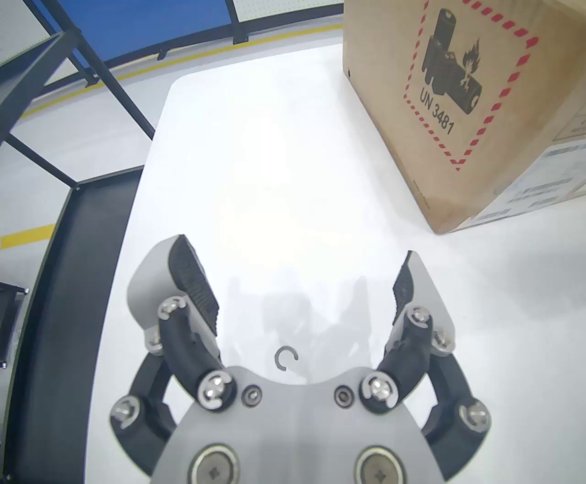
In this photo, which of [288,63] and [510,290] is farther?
[288,63]

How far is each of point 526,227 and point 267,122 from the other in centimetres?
31.3

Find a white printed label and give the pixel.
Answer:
[540,183]

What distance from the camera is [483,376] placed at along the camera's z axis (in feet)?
0.487

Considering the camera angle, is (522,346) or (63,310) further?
(63,310)

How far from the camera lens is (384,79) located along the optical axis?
21.5cm

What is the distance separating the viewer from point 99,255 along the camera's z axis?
0.553 meters

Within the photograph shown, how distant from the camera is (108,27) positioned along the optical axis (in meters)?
1.500

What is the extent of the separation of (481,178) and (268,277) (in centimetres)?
17.8

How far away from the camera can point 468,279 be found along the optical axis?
0.580 feet

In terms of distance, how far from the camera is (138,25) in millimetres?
1535

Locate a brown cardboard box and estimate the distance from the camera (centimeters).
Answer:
(458,114), 13.8 centimeters

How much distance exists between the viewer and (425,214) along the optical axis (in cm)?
21.0

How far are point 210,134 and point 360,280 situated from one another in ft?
0.923

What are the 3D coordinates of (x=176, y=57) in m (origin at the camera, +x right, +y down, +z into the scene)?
(-1.023, -1.536, 1.722)

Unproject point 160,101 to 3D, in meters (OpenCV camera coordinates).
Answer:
(-0.986, -0.996, 1.492)

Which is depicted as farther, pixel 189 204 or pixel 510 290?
pixel 189 204

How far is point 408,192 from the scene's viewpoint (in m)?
0.223

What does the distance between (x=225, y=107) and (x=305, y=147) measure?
15.9 centimetres

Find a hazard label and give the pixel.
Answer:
(462, 87)
